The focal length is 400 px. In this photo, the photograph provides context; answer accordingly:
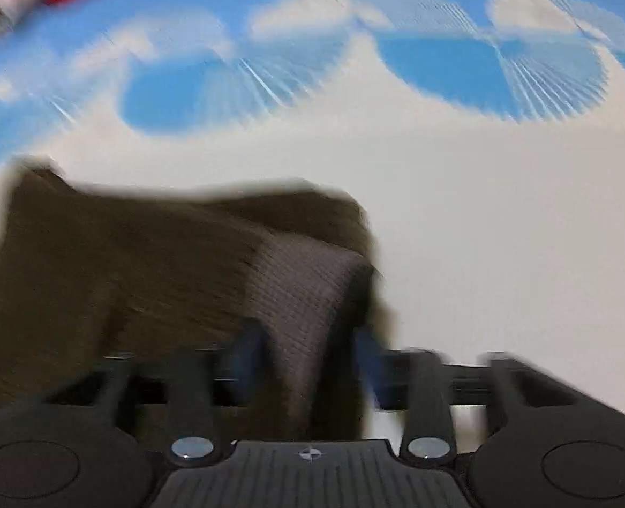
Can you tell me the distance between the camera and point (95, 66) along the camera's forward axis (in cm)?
49.3

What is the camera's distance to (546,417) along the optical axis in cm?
6.3

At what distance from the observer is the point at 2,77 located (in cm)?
60.1

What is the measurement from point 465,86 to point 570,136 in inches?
4.36

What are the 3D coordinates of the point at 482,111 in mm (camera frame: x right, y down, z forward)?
(150, -124, 314)

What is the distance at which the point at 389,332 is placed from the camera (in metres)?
0.226

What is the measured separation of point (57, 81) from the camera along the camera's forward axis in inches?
19.70

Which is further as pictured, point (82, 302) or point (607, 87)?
point (607, 87)

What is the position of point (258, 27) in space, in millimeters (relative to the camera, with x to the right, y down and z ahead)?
(-70, -290, 454)

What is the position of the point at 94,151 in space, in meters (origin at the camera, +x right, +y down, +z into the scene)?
(-0.228, -0.105, 0.365)

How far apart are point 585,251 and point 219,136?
0.310 metres

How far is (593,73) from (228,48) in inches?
16.88

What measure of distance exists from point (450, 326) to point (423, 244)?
0.059m

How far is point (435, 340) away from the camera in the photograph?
219 mm

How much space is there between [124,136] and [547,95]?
1.394 feet

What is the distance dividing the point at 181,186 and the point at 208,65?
0.196 m

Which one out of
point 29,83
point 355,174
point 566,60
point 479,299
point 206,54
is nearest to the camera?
point 479,299

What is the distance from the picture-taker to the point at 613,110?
0.968ft

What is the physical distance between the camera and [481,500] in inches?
1.89

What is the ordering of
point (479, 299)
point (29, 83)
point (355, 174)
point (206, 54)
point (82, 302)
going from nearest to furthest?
point (82, 302), point (479, 299), point (355, 174), point (206, 54), point (29, 83)

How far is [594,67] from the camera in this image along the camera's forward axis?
0.333 meters

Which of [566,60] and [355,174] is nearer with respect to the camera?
[355,174]

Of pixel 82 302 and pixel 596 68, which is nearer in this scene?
pixel 82 302
